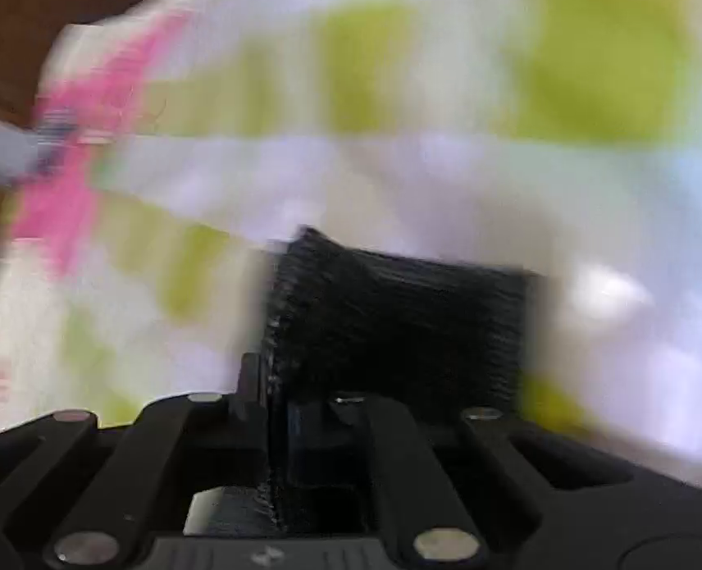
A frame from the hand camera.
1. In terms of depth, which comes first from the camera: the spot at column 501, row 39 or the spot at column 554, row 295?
the spot at column 554, row 295
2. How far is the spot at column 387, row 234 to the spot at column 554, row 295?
8 cm
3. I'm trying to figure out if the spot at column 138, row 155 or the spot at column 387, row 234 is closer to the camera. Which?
the spot at column 387, row 234
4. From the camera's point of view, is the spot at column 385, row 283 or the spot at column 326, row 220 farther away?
the spot at column 326, row 220
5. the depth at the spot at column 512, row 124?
14 cm
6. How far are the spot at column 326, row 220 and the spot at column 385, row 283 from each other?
10 cm
